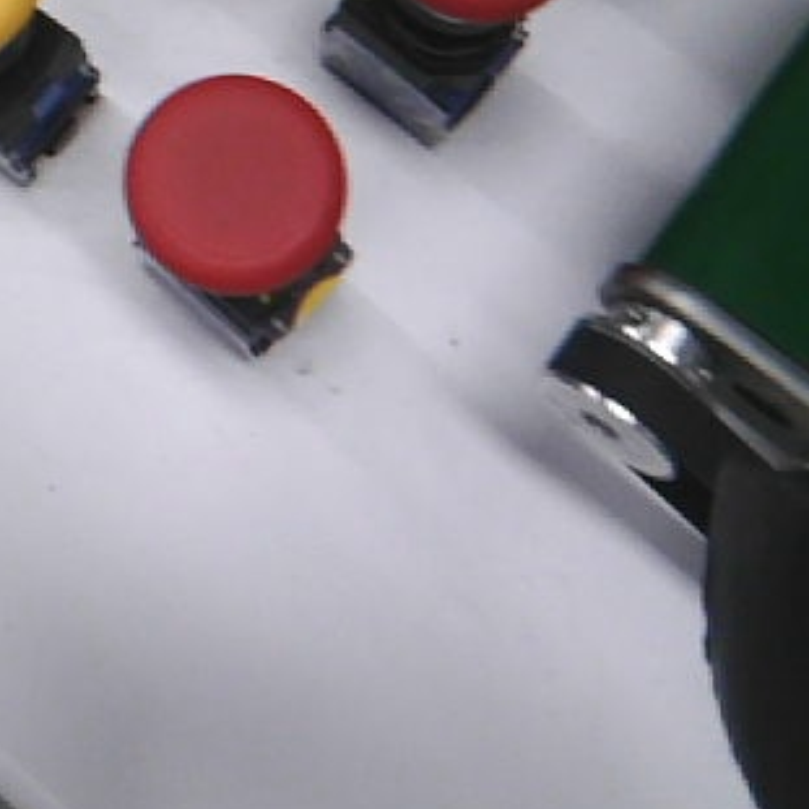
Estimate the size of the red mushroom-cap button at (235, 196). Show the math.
True size ~ 3.8 cm
Edges: (235, 76), (235, 295)
Size in pixels = 295 - 76 = 219 px
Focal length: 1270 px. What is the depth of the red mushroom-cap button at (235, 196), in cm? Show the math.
Depth = focal length * true size / size in pixels = 1270 * 3.8 / 219 = 22.0 cm
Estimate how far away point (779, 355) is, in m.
0.214
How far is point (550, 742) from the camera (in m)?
0.268
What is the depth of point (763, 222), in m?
0.219
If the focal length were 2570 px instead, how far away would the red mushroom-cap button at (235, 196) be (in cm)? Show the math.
Depth = focal length * true size / size in pixels = 2570 * 3.8 / 219 = 44.6 cm
